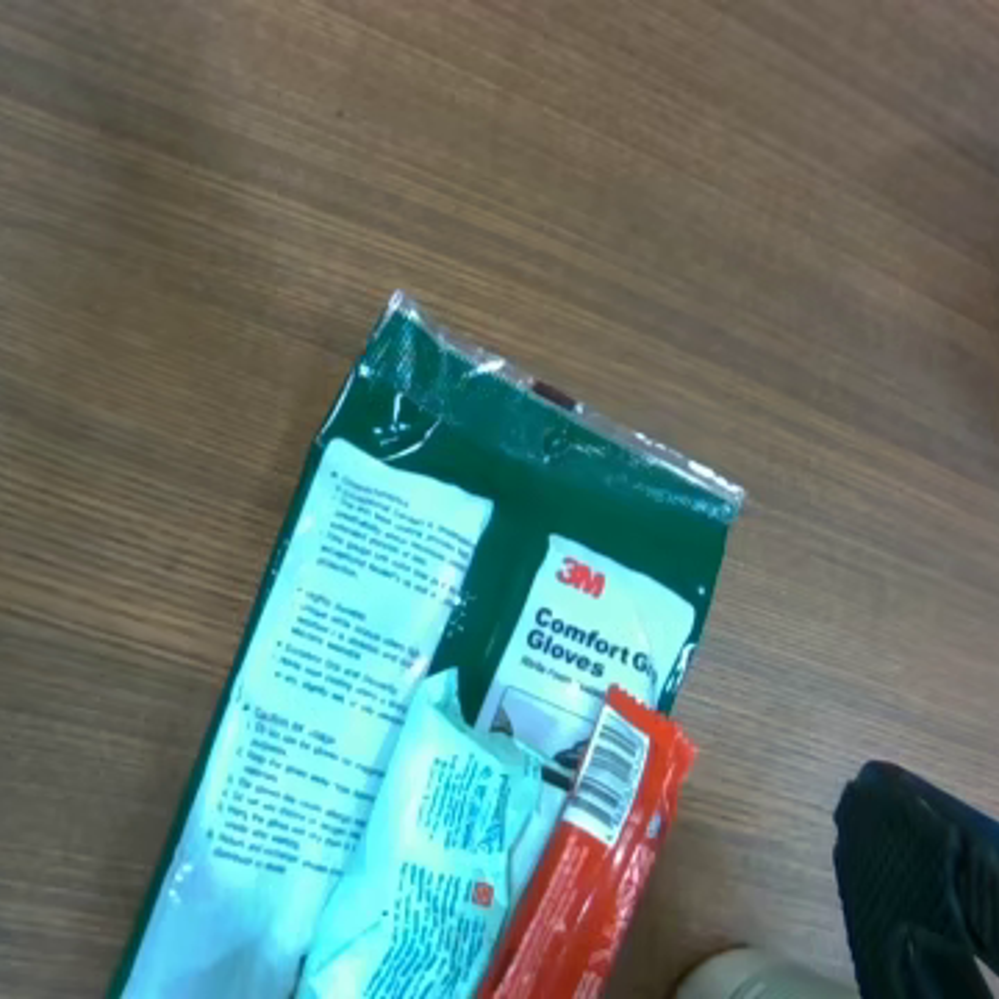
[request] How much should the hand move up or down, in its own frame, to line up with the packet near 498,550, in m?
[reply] Go 0.055 m down.
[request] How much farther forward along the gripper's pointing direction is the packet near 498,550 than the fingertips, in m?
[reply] That'd be 0.158 m.
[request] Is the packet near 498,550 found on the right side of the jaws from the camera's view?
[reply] Yes
